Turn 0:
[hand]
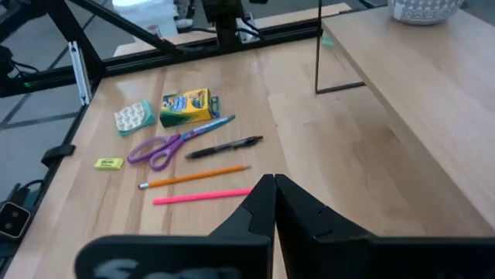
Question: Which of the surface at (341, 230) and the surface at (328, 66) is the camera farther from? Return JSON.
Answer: {"value": "surface at (328, 66)"}

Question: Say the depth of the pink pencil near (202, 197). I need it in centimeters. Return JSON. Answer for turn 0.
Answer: {"value_cm": 37.7}

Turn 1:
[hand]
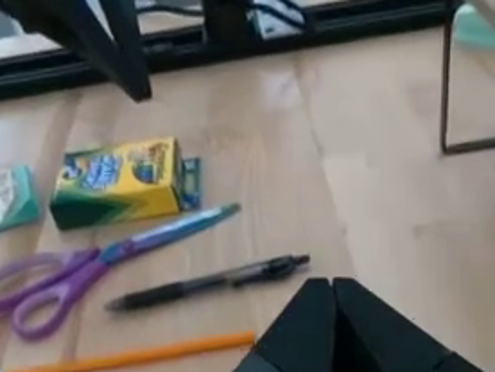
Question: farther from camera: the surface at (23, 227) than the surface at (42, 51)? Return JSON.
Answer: {"value": false}

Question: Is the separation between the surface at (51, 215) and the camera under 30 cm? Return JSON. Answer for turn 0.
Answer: {"value": false}

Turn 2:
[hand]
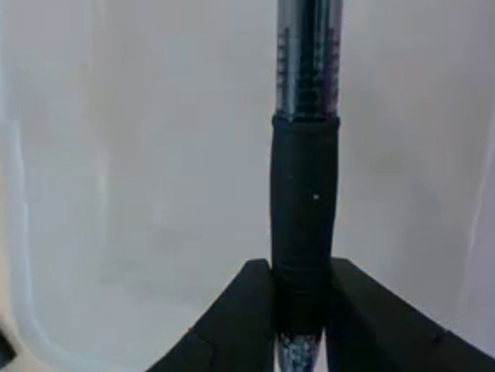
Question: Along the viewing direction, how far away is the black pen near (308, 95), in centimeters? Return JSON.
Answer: {"value_cm": 8.5}

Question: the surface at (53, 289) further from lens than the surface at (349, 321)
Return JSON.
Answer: {"value": true}

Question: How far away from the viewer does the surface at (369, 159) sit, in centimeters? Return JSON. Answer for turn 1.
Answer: {"value_cm": 47.5}

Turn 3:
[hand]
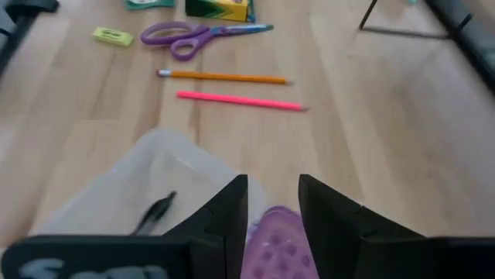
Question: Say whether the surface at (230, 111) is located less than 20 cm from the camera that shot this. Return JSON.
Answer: {"value": false}

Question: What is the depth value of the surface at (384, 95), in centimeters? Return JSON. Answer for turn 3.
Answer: {"value_cm": 37.6}

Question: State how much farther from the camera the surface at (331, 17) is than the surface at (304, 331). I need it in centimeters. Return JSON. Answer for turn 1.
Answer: {"value_cm": 58.3}

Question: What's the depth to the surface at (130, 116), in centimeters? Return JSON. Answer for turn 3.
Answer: {"value_cm": 28.8}

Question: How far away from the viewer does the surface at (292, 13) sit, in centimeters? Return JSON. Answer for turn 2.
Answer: {"value_cm": 8.2}

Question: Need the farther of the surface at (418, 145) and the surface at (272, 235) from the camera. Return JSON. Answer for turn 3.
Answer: {"value": "surface at (418, 145)"}

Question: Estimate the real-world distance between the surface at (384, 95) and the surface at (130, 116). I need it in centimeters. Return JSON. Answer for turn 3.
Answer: {"value_cm": 35.6}

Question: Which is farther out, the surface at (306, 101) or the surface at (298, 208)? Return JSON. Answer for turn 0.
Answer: {"value": "surface at (306, 101)"}

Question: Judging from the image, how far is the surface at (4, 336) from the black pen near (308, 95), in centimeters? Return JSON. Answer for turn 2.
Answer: {"value_cm": 18.4}

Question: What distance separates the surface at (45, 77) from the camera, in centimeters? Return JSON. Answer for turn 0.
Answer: {"value_cm": 67.5}

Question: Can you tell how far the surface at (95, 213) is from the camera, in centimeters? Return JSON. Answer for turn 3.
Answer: {"value_cm": 22.7}

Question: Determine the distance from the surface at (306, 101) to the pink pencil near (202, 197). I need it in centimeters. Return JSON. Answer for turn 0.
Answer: {"value_cm": 27.1}

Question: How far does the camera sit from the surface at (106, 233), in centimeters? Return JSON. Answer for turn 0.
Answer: {"value_cm": 36.2}

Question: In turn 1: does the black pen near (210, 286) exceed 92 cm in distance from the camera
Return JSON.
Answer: {"value": false}

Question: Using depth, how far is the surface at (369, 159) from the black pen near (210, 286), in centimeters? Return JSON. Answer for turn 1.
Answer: {"value_cm": 17.6}

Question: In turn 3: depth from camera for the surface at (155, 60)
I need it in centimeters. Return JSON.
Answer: {"value_cm": 33.8}

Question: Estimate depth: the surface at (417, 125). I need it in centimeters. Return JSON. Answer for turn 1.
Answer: {"value_cm": 50.3}

